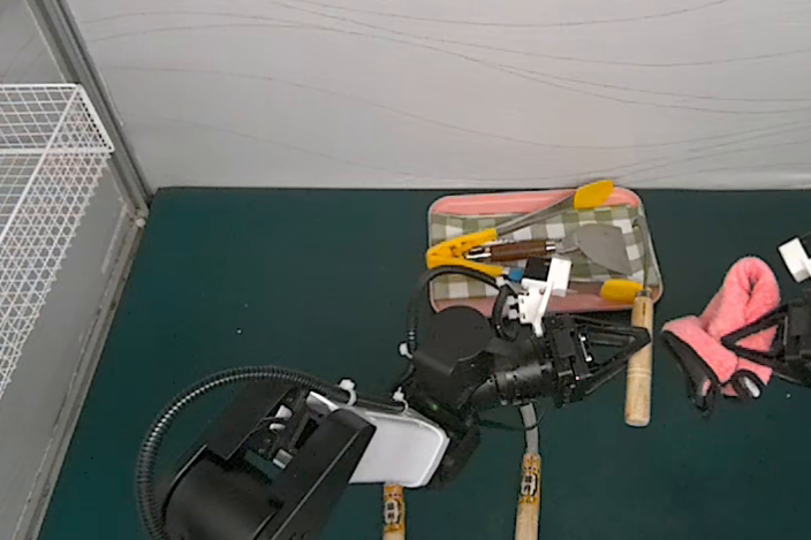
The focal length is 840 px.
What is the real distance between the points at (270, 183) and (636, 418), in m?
0.69
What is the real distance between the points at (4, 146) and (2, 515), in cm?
41.2
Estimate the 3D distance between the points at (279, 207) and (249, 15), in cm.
29.2
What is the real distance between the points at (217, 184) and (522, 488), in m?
0.65
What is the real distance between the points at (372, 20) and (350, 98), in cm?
12.4
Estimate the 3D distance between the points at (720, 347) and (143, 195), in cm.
88.2
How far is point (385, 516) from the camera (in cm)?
90.2
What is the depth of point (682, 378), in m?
0.84
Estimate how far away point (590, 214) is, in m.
1.20
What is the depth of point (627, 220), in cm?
120.3
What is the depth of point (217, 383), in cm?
52.0
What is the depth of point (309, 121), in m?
1.17
